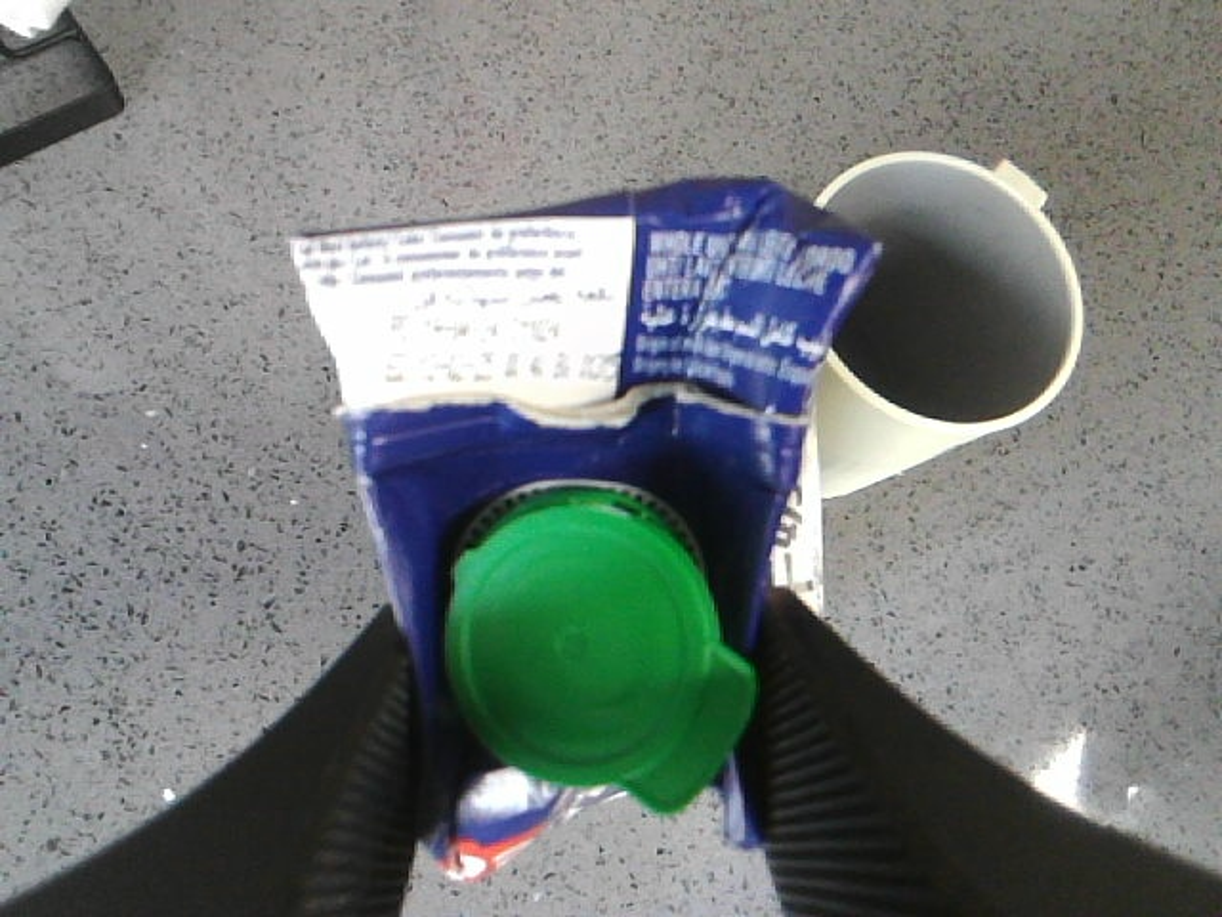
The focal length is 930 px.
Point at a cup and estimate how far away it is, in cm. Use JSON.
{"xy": [936, 335], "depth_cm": 30.8}
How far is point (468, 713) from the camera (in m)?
0.10
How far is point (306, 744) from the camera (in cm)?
8.1
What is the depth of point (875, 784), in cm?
7.6
